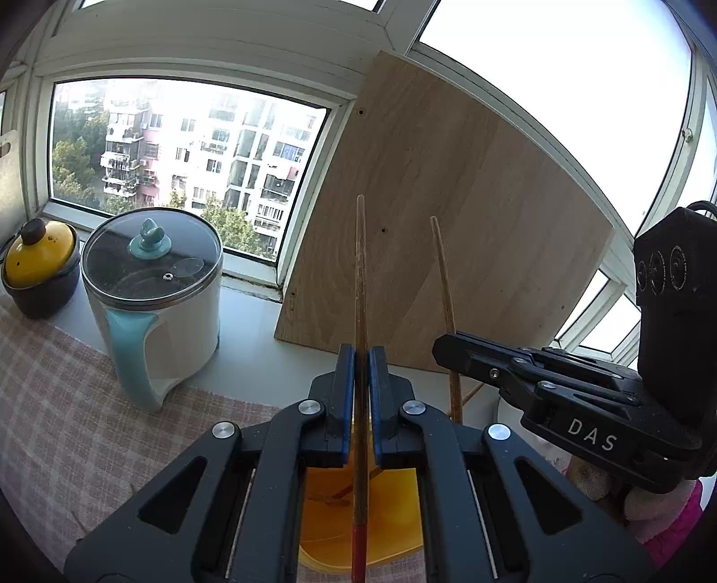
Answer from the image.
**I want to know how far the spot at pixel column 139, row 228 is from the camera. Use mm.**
231 mm.

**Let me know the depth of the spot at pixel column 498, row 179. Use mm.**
315 mm.

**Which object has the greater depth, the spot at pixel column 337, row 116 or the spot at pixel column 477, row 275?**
The spot at pixel column 477, row 275.

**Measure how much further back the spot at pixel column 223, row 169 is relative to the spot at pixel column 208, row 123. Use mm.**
52 mm.

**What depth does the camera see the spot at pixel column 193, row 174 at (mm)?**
374 mm.

